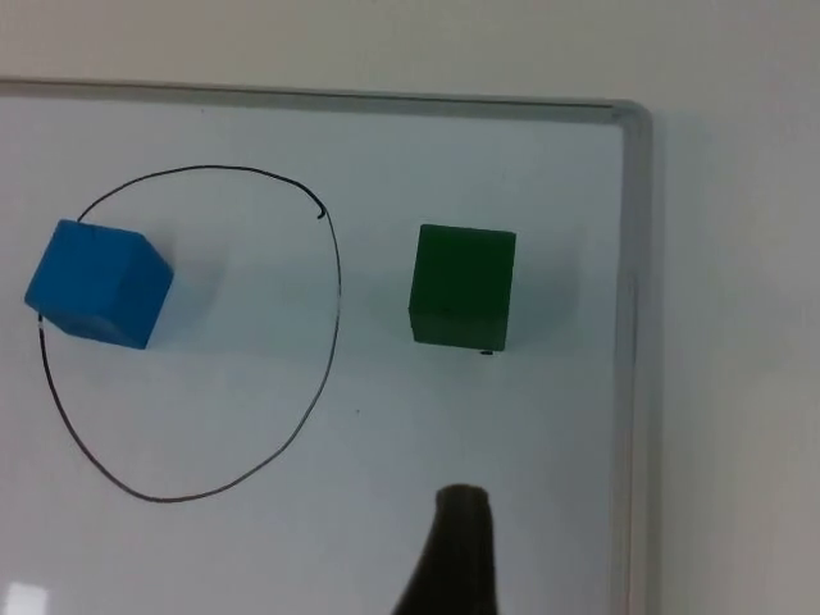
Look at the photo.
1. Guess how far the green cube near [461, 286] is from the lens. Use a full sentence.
The green cube near [461, 286] has a depth from the camera of 38.4 centimetres.
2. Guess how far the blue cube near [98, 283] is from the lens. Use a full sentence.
The blue cube near [98, 283] has a depth from the camera of 40.4 centimetres.
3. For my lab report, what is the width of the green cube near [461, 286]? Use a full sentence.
The green cube near [461, 286] is approximately 4.8 centimetres in width.
